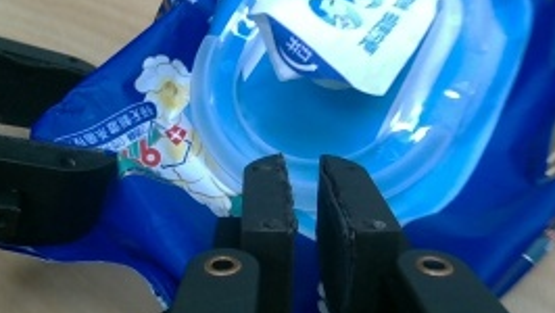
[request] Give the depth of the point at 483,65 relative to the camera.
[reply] 111 mm.
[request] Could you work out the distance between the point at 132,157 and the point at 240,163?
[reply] 26 mm.
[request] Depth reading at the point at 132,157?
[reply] 108 mm.
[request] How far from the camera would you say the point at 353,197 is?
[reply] 80 mm.
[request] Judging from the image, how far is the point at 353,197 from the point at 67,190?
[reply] 60 mm.
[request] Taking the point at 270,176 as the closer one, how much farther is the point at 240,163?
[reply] 22 mm.
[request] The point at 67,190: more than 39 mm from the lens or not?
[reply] Yes.
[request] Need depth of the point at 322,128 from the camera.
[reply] 108 mm.
